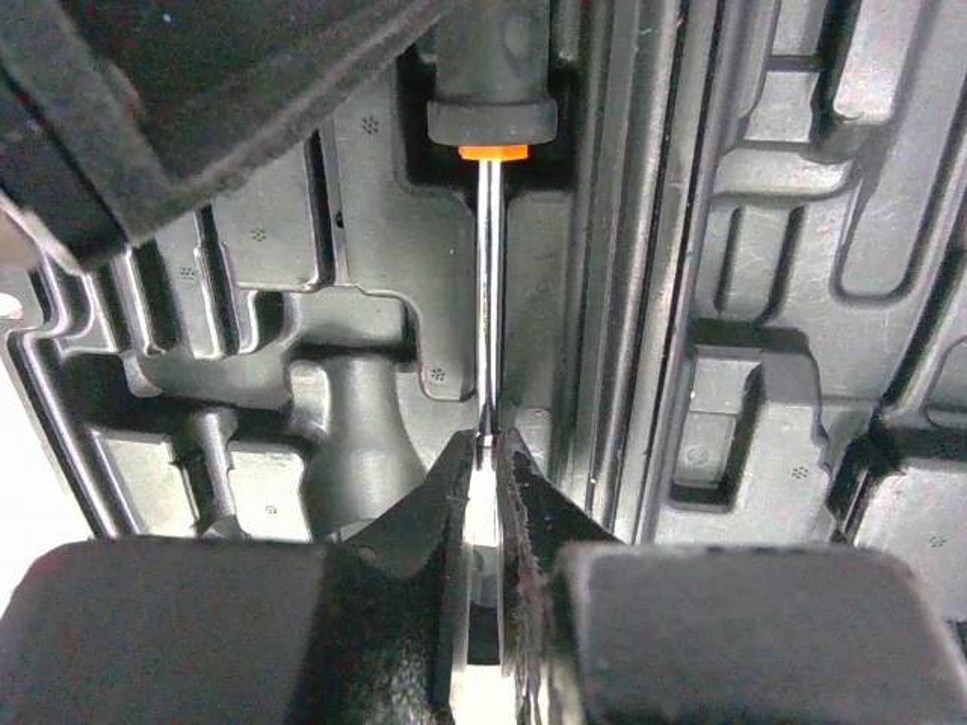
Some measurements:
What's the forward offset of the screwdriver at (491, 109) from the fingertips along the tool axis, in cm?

approx. 2.0 cm

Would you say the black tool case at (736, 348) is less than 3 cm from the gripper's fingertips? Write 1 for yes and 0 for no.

0

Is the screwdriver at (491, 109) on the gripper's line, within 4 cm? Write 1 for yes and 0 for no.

0

